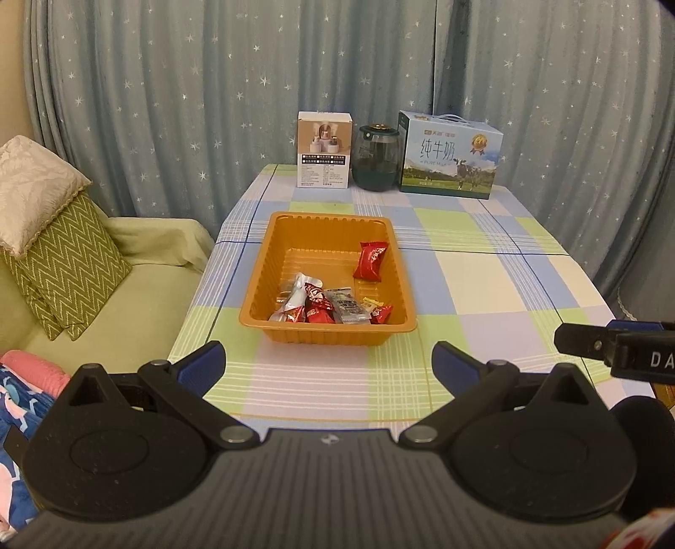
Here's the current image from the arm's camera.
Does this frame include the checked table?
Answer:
yes
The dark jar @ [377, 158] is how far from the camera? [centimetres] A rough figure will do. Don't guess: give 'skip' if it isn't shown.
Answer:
76
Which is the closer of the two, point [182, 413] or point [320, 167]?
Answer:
point [182, 413]
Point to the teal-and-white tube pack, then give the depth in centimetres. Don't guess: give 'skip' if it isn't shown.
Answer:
skip
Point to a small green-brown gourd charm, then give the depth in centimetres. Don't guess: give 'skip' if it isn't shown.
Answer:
skip
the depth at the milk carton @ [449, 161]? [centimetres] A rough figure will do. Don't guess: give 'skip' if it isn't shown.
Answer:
76
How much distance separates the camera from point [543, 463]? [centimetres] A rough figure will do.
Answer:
4
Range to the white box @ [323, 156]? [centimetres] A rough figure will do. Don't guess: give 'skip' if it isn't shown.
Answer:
75
